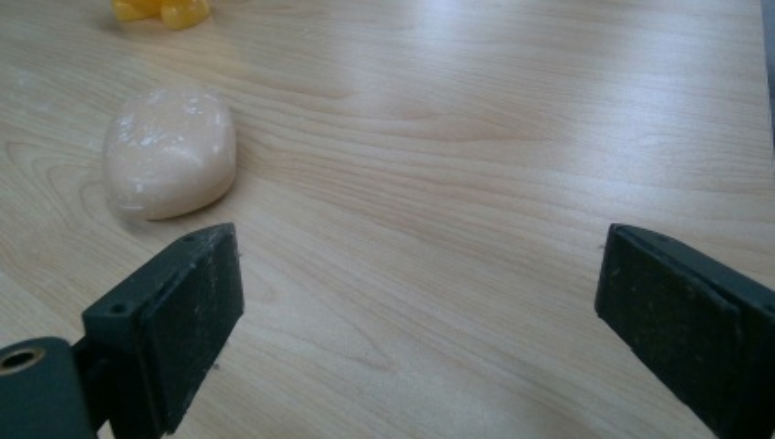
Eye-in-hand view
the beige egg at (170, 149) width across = 5.4 cm
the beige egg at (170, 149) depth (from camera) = 16.2 cm
